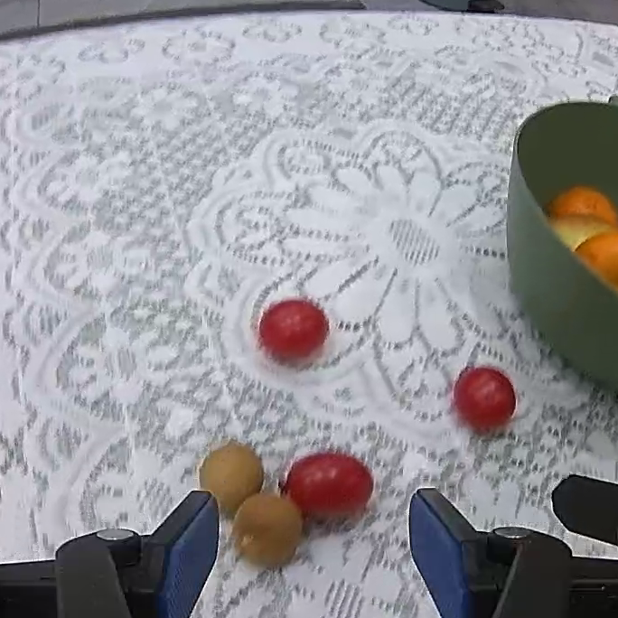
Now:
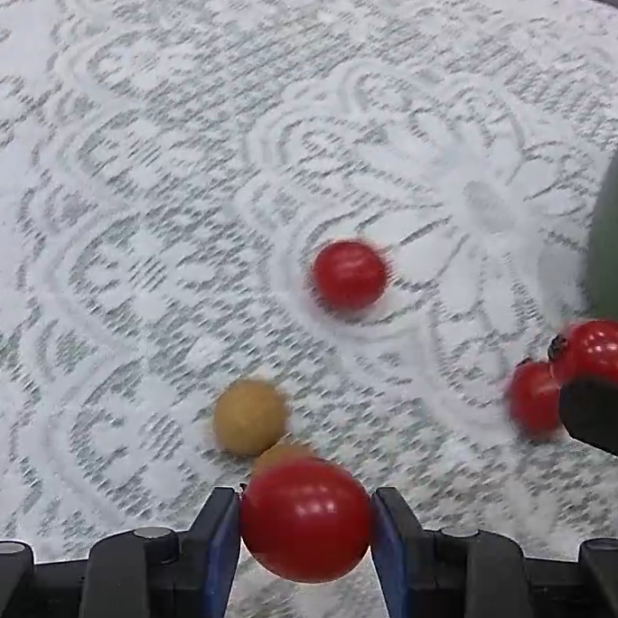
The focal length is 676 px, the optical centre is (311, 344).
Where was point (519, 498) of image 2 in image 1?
[480, 491]
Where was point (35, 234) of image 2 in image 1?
[20, 349]
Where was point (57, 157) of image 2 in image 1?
[26, 278]
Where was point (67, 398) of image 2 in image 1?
[72, 481]
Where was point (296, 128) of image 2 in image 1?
[229, 209]
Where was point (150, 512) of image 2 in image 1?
hidden
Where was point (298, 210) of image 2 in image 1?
[241, 282]
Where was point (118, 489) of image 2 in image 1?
hidden
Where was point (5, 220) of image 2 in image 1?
out of view
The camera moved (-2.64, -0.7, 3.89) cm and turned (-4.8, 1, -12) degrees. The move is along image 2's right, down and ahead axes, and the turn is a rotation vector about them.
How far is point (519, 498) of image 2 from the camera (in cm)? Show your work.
In image 1: (480, 491)
Lens distortion: too large to triangulate
Estimated depth: about 26.2 cm
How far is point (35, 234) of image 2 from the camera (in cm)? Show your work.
In image 1: (20, 349)
Lens distortion: too large to triangulate
Estimated depth: about 27.1 cm
